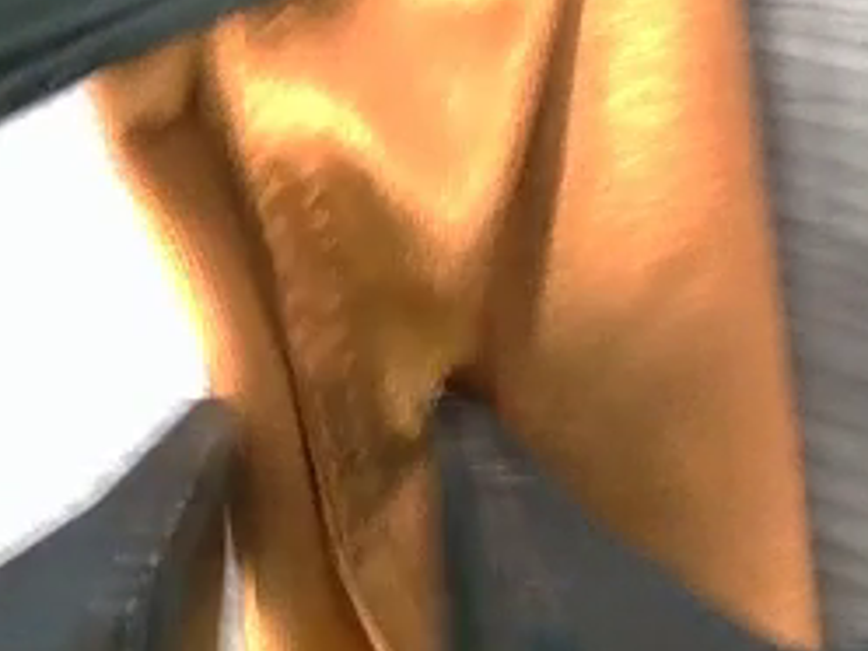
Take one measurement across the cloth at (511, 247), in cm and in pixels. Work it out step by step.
Actual size ≈ 6.3 cm
Edge pixels: (190, 290), (763, 215)
Size in the image = √((763 − 190)² + (290 − 215)²) = 578 px
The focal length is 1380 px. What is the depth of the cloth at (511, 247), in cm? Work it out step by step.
Depth = focal length × actual size ÷ size in the image = 1380 × 6.3 ÷ 578 = 15.0 cm
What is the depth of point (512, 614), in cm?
8.9
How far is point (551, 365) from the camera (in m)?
0.143
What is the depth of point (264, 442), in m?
0.153
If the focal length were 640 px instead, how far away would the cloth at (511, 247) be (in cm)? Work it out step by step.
Depth = focal length × actual size ÷ size in the image = 640 × 6.3 ÷ 578 = 7.0 cm
